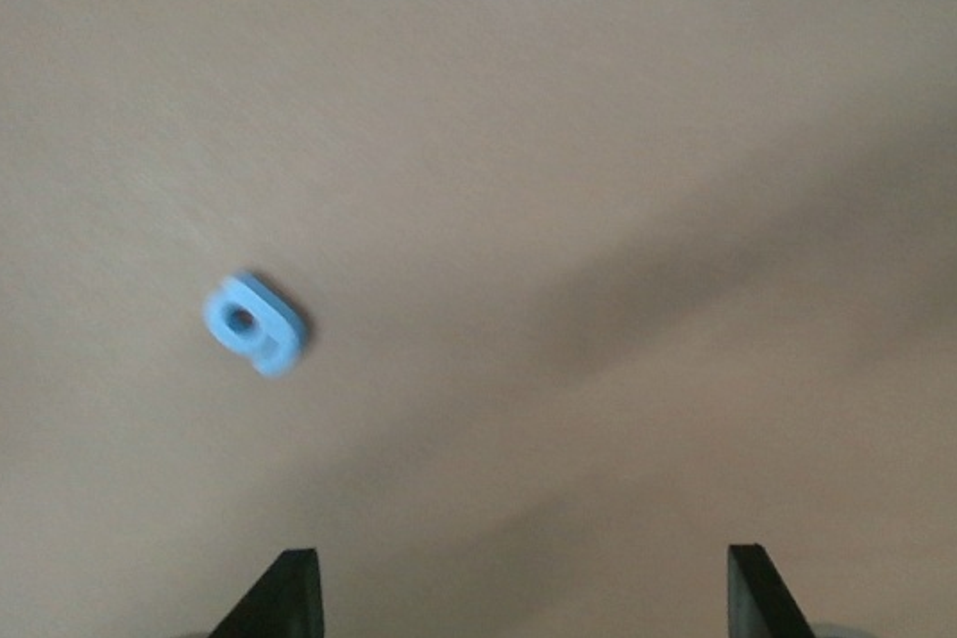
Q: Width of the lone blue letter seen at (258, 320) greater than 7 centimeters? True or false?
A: false
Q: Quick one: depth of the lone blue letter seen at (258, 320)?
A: 23.8 centimeters
